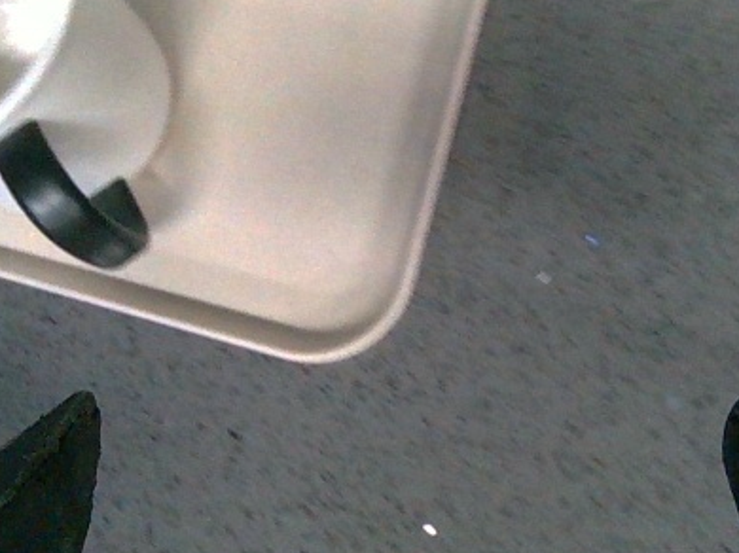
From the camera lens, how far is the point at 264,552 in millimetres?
229

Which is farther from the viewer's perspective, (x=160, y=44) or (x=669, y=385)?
(x=160, y=44)

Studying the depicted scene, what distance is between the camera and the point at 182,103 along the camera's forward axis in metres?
0.248

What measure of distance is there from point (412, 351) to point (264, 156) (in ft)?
0.256

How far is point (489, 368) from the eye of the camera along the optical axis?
0.749ft

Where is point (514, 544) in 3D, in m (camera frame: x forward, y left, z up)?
(0.222, -0.042, -0.078)

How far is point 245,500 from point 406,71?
0.471ft

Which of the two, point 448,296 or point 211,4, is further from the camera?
point 211,4

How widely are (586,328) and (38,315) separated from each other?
0.569 ft

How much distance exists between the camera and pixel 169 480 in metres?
0.234

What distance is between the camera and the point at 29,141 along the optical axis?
0.608 feet

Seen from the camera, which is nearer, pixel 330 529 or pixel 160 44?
pixel 330 529

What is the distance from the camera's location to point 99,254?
189 millimetres

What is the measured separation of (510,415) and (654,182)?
0.271ft

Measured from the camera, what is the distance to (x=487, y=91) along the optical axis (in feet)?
0.781

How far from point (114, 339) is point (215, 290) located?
3.7 cm

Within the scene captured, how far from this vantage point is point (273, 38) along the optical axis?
24.7 centimetres

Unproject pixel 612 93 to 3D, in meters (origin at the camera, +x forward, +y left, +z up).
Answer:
(0.233, -0.075, 0.057)

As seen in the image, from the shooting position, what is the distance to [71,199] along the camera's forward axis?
183mm

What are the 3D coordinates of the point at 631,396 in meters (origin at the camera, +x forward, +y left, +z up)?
(0.223, -0.077, -0.035)

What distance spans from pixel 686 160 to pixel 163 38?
0.570ft
